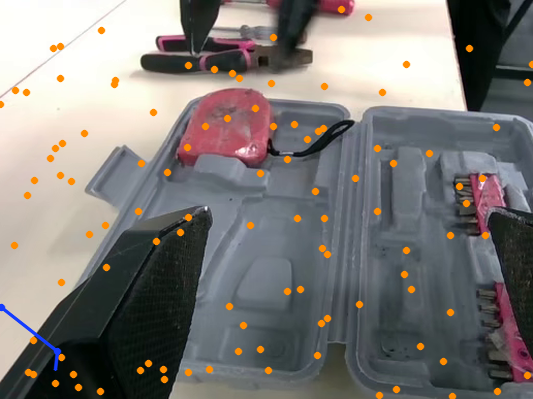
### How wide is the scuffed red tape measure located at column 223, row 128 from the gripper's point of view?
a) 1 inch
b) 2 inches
b) 2 inches

